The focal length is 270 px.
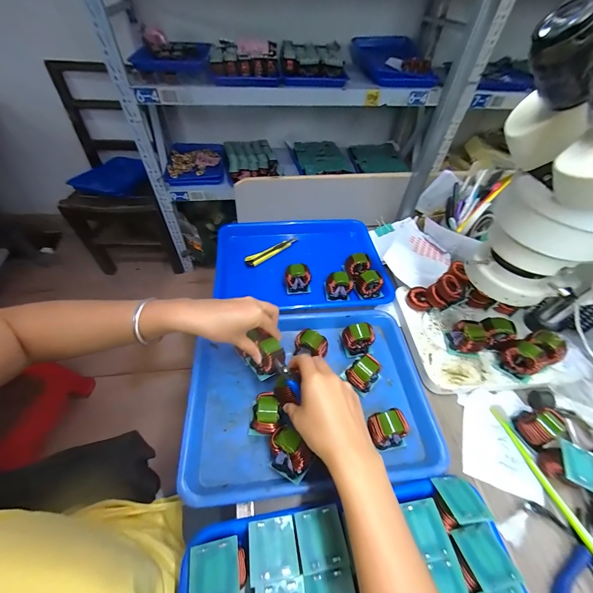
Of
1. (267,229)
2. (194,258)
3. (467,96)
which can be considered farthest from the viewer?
(194,258)

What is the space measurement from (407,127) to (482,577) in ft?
5.83

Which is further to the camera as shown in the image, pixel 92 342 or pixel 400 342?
pixel 400 342

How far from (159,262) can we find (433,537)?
5.987ft

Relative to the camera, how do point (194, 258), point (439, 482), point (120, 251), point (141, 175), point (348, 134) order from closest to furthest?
point (439, 482) < point (141, 175) < point (348, 134) < point (194, 258) < point (120, 251)

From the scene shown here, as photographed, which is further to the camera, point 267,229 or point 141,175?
point 141,175

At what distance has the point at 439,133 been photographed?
0.51 meters

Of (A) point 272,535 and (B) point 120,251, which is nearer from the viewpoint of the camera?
(A) point 272,535

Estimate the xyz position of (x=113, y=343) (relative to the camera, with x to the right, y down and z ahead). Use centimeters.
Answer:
(-22.2, 5.7, 33.2)

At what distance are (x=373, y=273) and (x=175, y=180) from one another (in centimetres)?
108.1

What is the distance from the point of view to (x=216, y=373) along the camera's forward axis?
0.42 m

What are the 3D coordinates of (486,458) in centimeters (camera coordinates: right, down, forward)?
(25.6, 21.9, 36.9)

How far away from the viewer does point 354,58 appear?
3.949ft

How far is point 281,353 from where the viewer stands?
38.2 cm

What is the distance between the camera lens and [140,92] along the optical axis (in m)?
0.93

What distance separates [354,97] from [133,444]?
48.34 inches

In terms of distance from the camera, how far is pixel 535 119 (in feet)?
0.77

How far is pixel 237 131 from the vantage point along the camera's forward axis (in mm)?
1302

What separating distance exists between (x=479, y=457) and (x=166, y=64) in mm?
1360

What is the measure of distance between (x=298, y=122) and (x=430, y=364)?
120.8cm

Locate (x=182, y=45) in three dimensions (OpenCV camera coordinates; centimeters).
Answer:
(-45.6, -100.4, 109.5)

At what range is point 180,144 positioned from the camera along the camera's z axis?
1440 mm

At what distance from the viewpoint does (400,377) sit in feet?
1.42
